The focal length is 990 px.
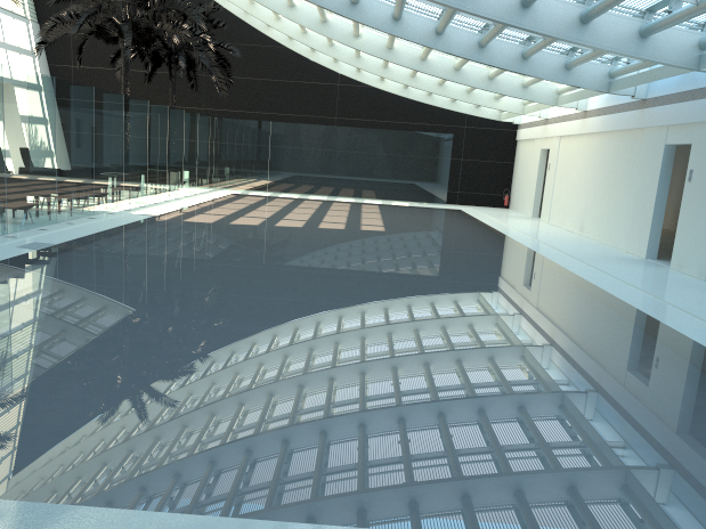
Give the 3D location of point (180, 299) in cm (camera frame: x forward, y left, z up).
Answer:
(1151, 197, -39)

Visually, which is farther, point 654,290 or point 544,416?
point 654,290

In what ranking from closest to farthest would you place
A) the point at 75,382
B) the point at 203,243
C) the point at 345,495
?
the point at 345,495 → the point at 75,382 → the point at 203,243

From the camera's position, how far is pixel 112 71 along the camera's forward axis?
41.7m

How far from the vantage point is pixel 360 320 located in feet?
35.8

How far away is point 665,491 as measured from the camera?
5582mm

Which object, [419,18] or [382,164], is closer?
[419,18]

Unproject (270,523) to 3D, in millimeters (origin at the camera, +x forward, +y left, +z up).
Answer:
(4581, 387, -1211)

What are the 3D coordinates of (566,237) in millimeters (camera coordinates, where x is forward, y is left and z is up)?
(26515, -5456, 621)

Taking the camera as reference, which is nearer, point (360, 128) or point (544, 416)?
point (544, 416)

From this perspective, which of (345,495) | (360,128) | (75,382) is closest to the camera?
(345,495)

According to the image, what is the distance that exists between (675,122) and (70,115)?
38.9 ft

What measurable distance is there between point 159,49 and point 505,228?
16.2 m

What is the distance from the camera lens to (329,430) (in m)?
6.35

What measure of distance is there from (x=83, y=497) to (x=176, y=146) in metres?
28.4

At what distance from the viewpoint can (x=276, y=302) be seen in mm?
11794

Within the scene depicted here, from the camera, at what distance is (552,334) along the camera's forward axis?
1094cm

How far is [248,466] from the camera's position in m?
5.45

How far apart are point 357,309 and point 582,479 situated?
6196 millimetres

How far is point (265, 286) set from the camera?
13.1 meters

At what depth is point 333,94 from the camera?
4171 centimetres

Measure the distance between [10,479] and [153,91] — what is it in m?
38.1

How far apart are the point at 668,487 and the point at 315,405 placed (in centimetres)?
249
